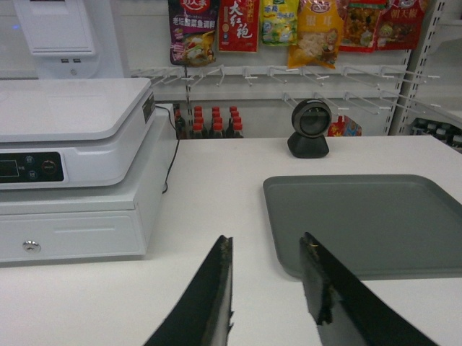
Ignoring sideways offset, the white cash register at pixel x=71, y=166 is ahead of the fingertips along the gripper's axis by 0.222 m.
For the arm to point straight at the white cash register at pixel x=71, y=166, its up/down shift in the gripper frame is 0.089 m down.
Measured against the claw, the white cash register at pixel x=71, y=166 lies left.
